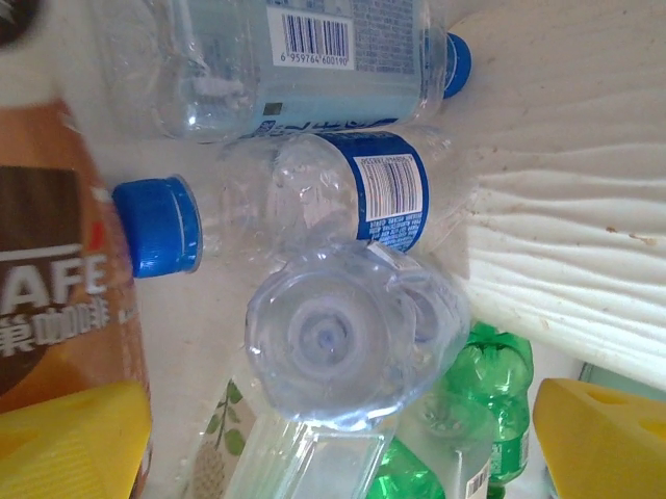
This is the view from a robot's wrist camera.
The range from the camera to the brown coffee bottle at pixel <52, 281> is 3.3 in.
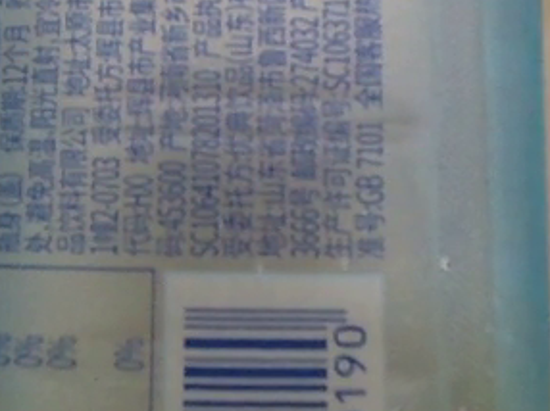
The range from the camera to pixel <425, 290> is 2.3 in.
